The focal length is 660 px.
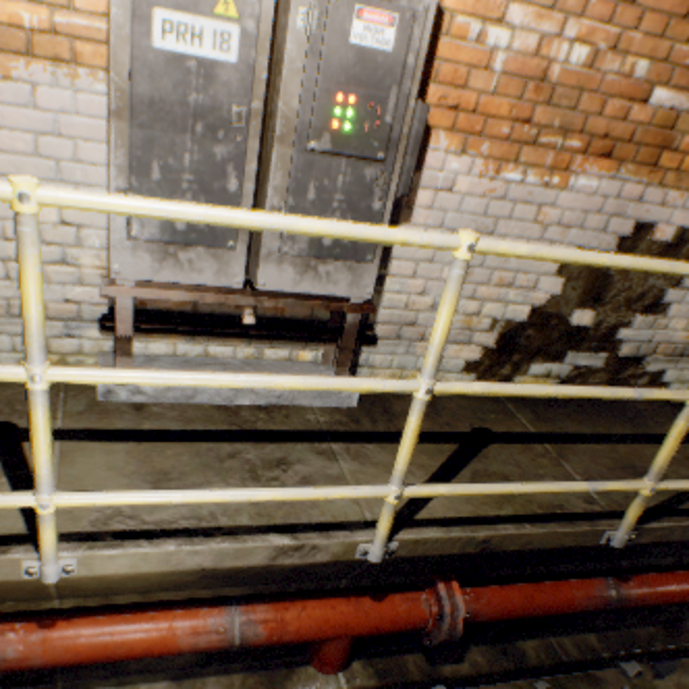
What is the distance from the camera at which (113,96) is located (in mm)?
2711

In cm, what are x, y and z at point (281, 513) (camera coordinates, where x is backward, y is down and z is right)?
(-267, 71, -26)

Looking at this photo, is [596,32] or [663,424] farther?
[663,424]

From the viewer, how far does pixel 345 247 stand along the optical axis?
10.6ft

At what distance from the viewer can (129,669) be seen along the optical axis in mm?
2704

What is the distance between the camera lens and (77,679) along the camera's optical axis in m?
2.64

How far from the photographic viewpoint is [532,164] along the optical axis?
3675 millimetres

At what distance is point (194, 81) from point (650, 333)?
321cm

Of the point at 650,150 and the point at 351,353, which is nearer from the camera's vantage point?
the point at 351,353

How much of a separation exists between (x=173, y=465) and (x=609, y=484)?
1904 millimetres

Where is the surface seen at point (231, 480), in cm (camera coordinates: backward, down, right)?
(-281, 60, -49)

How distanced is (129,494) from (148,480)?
21.1 inches

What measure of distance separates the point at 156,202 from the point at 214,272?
1275 mm

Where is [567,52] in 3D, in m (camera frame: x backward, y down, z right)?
(-3.44, -1.33, 1.05)

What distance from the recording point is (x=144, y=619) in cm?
256

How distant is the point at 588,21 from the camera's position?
339 cm

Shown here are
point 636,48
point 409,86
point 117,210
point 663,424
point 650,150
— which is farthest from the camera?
point 663,424

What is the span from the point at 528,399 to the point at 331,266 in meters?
1.68

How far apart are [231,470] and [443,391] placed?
3.52 ft

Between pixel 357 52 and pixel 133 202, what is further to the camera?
pixel 357 52

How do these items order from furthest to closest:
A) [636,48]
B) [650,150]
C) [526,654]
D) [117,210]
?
[650,150]
[636,48]
[526,654]
[117,210]

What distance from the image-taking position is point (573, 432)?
12.7 feet

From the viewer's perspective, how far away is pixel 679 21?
3.52 meters
